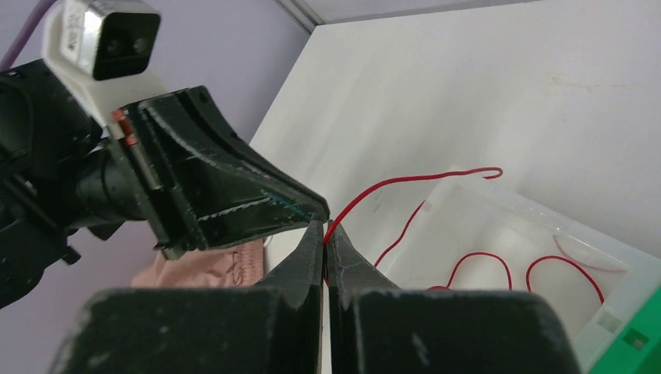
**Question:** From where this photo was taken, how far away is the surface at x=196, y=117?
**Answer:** 0.212 m

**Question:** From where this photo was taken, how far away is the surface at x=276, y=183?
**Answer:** 0.204 m

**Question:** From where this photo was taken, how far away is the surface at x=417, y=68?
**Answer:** 0.404 m

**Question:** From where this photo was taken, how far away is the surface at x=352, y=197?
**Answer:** 0.393 m

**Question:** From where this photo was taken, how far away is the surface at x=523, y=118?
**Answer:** 0.292 m

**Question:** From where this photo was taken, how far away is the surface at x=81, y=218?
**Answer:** 0.238 m

